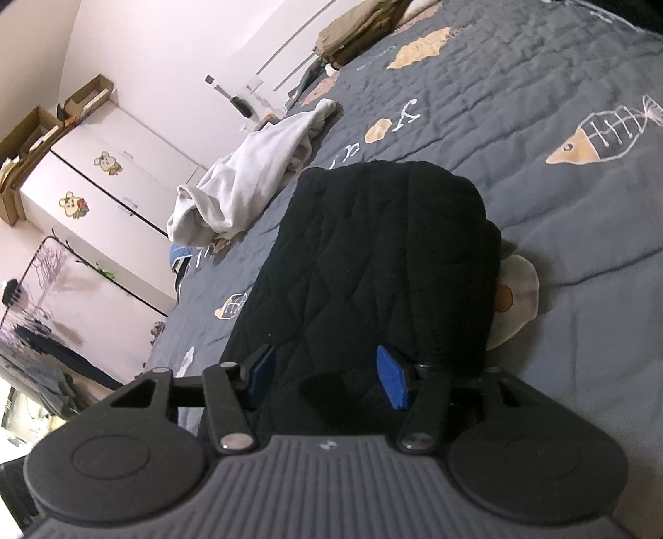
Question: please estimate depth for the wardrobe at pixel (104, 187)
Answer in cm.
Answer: 173.9 cm

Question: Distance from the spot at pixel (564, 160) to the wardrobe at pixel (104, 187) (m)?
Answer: 2.452 m

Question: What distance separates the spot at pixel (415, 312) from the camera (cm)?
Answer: 13.3 cm

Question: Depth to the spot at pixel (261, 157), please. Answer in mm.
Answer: 630 mm

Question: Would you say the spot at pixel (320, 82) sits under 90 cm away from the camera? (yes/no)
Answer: no

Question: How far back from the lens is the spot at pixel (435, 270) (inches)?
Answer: 5.1 in

